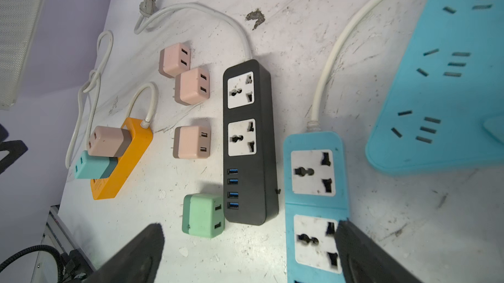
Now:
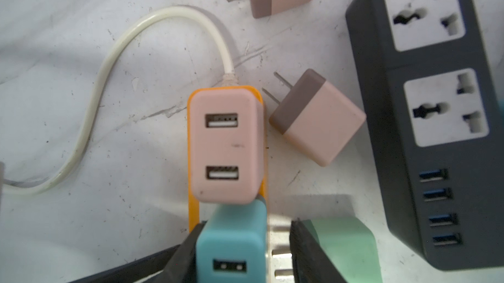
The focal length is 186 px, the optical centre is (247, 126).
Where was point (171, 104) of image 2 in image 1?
[165, 126]
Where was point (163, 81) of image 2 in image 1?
[165, 115]
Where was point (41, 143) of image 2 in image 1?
hidden
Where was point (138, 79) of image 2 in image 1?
[157, 113]
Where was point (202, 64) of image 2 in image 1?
[179, 107]
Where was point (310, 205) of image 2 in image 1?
[208, 187]
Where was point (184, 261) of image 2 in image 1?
on the gripper
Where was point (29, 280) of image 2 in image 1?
[108, 203]
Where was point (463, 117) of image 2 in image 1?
[248, 143]
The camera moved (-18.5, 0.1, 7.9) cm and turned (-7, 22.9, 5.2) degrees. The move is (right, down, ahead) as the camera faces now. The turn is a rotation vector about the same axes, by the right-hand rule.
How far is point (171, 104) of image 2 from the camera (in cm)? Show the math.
In image 1: (165, 126)
Lens distortion: small
With the camera's turn undone = (165, 126) rotated by (7, -22.9, -5.2) degrees = (48, 113)
Disparity in x = 48 - 171 = -123 px
Pixels from centre = 48 - 247 = -199 px
Depth = (focal length * move right - pixels from centre * move ahead) / disparity = (186 * (-18.5) - (-199) * 7.9) / (-123) = (-3441 - (-1572.1)) / (-123) = -1868.9 / (-123) = 15.2 cm
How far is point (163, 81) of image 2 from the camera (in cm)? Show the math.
In image 1: (165, 115)
Lens distortion: small
With the camera's turn undone = (165, 115) rotated by (7, -22.9, -5.2) degrees = (45, 98)
Disparity in x = 45 - 163 = -118 px
Pixels from centre = 45 - 247 = -202 px
Depth = (focal length * move right - pixels from centre * move ahead) / disparity = (186 * (-18.5) - (-202) * 7.9) / (-118) = (-3441 - (-1595.8)) / (-118) = -1845.2 / (-118) = 15.6 cm
